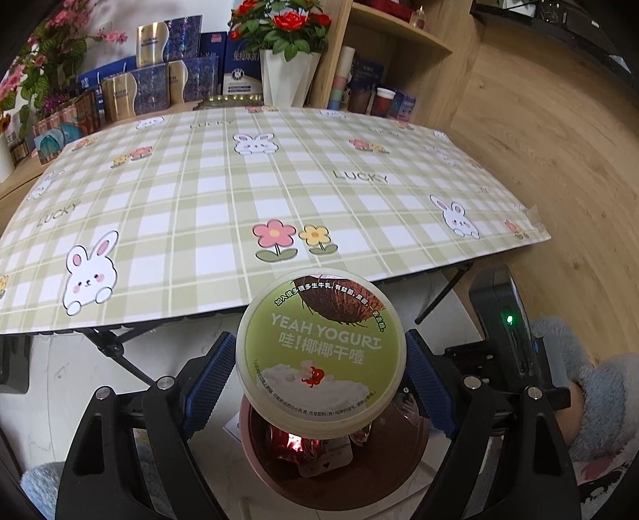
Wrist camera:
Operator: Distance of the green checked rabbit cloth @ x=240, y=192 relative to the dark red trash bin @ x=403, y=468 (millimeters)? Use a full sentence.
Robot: A string stretched from the dark red trash bin @ x=403, y=468 to the green checked rabbit cloth @ x=240, y=192 would measure 415 mm.
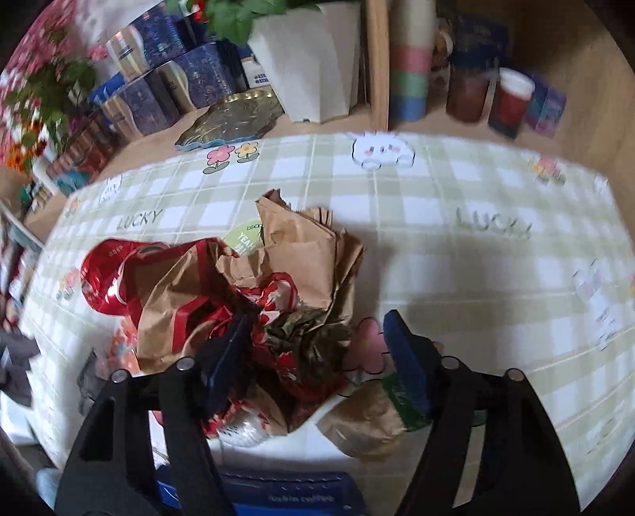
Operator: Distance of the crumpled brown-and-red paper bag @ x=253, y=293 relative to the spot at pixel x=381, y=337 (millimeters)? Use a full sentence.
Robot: A string stretched from the spot at pixel x=381, y=337 to the crumpled brown-and-red paper bag @ x=253, y=293 would measure 89 mm.
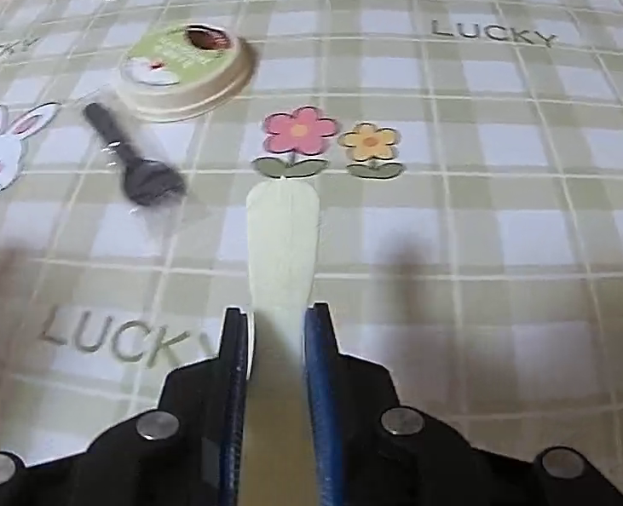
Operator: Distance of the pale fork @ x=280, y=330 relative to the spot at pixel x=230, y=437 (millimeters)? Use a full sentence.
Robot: A string stretched from the spot at pixel x=230, y=437 to the pale fork @ x=280, y=330 would measure 52 mm.
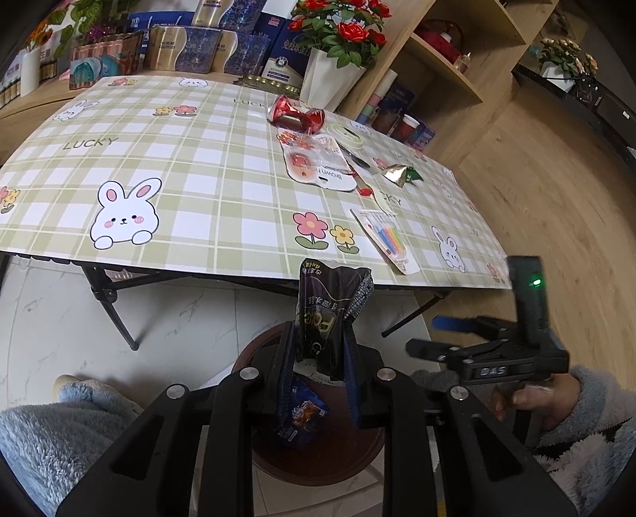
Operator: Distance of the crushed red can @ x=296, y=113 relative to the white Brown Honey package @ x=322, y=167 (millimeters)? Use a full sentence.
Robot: A string stretched from the white Brown Honey package @ x=322, y=167 to the crushed red can @ x=296, y=113 would measure 123 mm.
